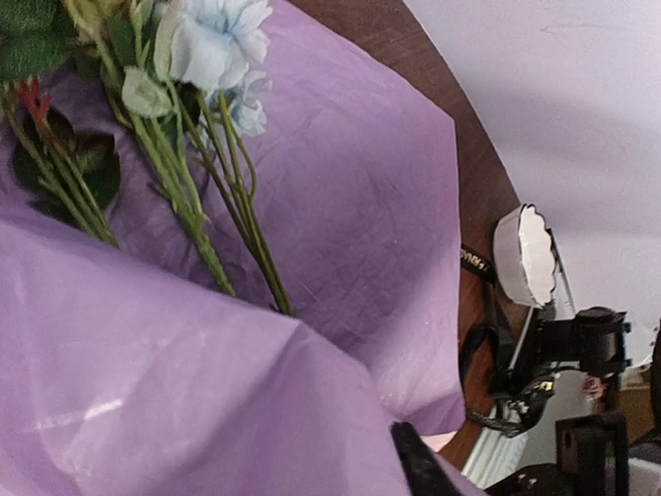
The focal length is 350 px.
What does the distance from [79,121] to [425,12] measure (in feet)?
1.699

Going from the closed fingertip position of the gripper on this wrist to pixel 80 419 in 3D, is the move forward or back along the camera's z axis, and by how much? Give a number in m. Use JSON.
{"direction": "back", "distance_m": 0.025}

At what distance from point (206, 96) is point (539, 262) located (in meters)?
0.478

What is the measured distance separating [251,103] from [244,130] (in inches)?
0.86

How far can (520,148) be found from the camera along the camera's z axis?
509 millimetres

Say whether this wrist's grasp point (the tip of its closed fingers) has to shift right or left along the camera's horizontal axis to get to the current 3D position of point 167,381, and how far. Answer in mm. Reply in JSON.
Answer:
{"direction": "left", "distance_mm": 51}

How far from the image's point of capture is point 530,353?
1.388 feet

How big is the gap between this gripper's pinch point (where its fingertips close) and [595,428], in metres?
0.113

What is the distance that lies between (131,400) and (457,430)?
1.029 feet

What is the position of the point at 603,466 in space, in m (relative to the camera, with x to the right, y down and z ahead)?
(0.110, 0.087, 0.098)

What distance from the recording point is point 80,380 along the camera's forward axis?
0.073m

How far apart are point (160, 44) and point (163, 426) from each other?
141mm

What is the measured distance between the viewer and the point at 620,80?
342 mm

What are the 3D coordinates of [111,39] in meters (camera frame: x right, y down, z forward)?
(-0.098, -0.094, 0.107)

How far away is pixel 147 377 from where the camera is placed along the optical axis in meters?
0.087

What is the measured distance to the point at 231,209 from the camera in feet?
0.612

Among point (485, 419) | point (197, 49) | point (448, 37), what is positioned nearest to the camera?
point (197, 49)

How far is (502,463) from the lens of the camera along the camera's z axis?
36.8cm

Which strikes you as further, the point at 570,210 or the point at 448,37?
the point at 570,210

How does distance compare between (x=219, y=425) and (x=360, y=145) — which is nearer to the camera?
(x=219, y=425)

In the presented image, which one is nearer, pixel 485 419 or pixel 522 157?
pixel 485 419

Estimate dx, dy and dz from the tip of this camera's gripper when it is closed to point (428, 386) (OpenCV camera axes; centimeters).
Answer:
(8.1, 6.5, 20.6)

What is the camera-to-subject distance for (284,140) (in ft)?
0.796

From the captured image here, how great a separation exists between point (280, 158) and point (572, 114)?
465 mm

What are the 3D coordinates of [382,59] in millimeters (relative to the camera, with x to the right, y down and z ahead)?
(48, -220, 341)

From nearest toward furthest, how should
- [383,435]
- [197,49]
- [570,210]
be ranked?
[383,435], [197,49], [570,210]

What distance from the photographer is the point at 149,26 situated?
11.5cm
